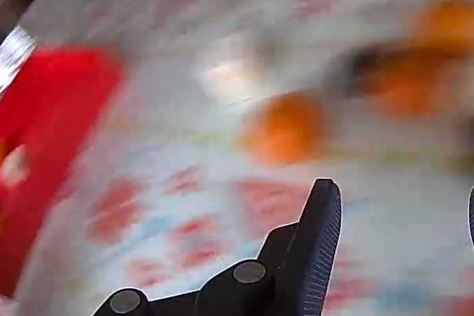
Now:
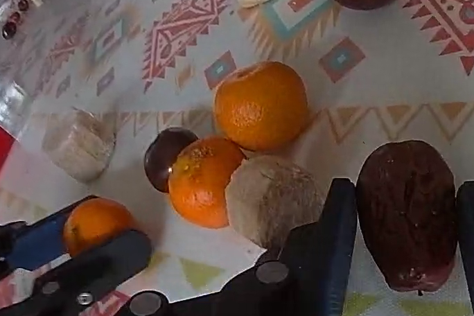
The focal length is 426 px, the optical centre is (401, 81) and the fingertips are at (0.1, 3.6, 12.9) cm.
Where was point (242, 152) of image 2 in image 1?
[440, 62]
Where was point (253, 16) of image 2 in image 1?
out of view
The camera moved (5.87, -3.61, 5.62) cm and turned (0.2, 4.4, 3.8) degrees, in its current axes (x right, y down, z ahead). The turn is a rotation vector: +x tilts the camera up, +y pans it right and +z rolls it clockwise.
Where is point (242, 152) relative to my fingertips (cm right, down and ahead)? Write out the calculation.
Match in image 1: (440, 62)
Lens distortion: large, but it has little effect on this depth
Corrected for the turn = (440, 62) rotated by (-0.2, -4.4, -3.8) degrees = (406, 62)
Disparity in x = 406 - 242 = 164 px
Pixels from centre = 406 - 401 = 5 px
Depth = (focal length * move right - pixels from centre * move ahead) / disparity = (426 * 5.87 - 5 * 5.62) / 164 = (2500.62 - 28.1) / 164 = 2472.52 / 164 = 15.1 cm
Right of the camera: about -6.0 cm
Down from the camera: about 2.7 cm
Offset = (right, down, depth) - fingertips = (-6.0, 2.7, 15.1) - (0.1, 3.6, 12.9) = (-6.1, -0.9, 2.2) cm
Between the fingers? no
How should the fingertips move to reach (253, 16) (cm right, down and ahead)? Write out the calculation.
Match in image 1: out of view, so can't triangulate
Estimated depth: about 22.8 cm
Right of the camera: about -8.4 cm
Down from the camera: about -3.7 cm
Offset = (right, down, depth) - fingertips = (-8.4, -3.7, 22.8) - (0.1, 3.6, 12.9) = (-8.5, -7.3, 9.9) cm
Between the fingers? no
